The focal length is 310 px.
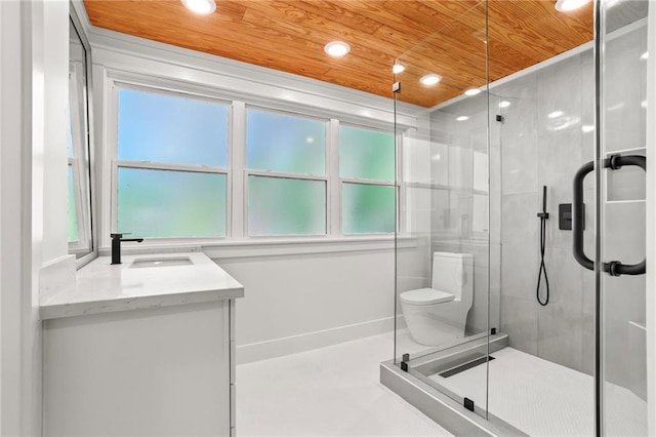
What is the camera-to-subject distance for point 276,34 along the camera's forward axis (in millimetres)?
2100

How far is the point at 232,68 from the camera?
2.46m

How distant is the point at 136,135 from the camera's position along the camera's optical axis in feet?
7.43

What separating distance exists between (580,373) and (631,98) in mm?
2134

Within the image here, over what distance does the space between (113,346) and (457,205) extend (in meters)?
2.20

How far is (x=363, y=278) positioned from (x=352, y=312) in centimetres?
34

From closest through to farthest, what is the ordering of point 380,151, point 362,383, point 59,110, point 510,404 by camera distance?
point 59,110
point 510,404
point 362,383
point 380,151

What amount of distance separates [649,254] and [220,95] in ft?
8.45

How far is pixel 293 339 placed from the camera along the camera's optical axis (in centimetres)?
266

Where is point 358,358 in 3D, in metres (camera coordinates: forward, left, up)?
(2.56, -0.25, -1.14)

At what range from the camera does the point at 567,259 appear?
2.31 metres

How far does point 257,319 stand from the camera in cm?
253

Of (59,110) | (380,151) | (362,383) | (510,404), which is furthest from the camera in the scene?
(380,151)

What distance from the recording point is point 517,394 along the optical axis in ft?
6.39

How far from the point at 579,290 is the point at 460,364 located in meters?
1.02

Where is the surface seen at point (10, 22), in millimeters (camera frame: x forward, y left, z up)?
(780, 787, 487)

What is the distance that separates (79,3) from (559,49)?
9.98 feet

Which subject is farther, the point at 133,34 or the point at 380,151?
the point at 380,151

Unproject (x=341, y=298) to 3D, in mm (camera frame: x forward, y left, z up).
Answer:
(2922, -128, -738)

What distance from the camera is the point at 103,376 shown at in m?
0.92

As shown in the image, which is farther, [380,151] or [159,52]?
[380,151]

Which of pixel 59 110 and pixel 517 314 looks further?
pixel 517 314

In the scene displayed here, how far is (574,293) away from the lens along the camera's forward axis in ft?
7.41
